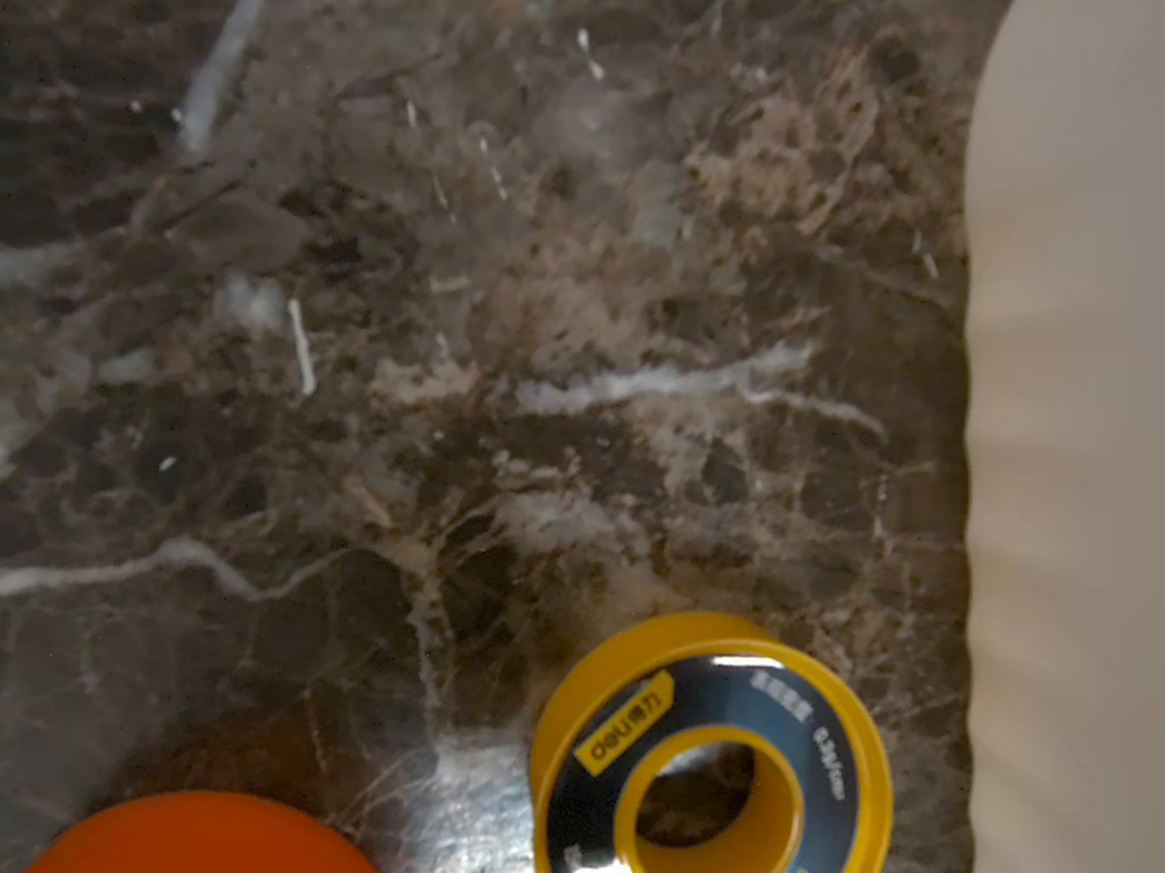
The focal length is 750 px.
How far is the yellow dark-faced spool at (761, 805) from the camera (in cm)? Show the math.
Real size ≈ 5.5 cm
Opposite edges: (535, 822), (890, 796)
Size in the image = √((890 − 535)² + (822 − 796)²) = 356 px
Depth = focal length × real size / size in the image = 750 × 5.5 / 356 = 11.6 cm
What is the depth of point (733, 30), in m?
0.110
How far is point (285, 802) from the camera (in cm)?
12.2
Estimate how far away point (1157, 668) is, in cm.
8.2
